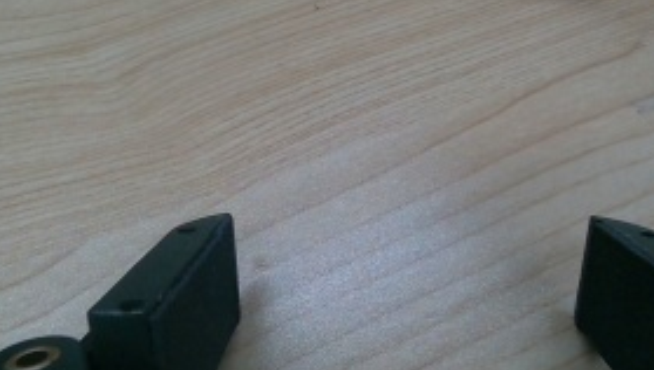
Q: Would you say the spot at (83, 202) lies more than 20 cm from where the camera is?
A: Nope
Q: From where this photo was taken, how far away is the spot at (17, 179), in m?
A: Its depth is about 0.128 m.
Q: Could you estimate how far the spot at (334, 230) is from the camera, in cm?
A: It's about 11.6 cm away.
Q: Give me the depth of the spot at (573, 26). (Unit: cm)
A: It's roughly 14.7 cm from the lens.
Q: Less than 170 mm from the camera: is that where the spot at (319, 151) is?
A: Yep
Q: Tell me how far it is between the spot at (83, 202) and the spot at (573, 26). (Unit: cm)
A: The distance is about 14.1 cm.
